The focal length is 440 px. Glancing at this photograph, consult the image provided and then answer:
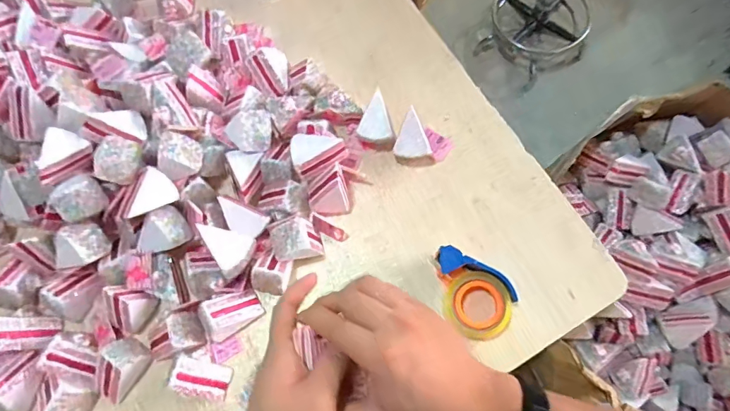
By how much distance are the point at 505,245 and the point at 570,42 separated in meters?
1.15

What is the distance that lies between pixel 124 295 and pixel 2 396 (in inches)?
8.64

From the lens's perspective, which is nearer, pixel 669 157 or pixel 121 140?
pixel 121 140

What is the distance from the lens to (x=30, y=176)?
72.2 centimetres

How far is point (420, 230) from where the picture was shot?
777mm

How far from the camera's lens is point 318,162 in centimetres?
72.5

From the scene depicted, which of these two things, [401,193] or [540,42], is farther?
[540,42]

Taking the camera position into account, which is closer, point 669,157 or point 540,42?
point 669,157

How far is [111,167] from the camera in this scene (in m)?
0.67

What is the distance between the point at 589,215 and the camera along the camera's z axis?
1003 millimetres

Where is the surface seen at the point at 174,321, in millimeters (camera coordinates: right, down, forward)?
(-289, 176, 673)

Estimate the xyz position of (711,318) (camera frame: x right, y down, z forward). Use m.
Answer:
(0.738, 0.241, 0.944)

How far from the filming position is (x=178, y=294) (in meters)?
0.71

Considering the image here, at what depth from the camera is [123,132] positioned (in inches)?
27.66

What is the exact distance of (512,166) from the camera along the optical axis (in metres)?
0.80

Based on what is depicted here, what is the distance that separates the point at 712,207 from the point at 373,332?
94.8 centimetres

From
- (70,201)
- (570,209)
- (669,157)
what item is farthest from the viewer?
(669,157)

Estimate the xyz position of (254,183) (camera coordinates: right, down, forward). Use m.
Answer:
(-0.188, -0.037, 0.754)

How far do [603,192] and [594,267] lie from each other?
1.142 feet

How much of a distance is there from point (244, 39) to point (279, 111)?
16.3cm

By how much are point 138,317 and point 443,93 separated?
65.1 centimetres

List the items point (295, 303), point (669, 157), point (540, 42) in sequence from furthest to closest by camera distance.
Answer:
point (540, 42) > point (669, 157) > point (295, 303)

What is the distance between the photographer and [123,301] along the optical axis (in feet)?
2.16
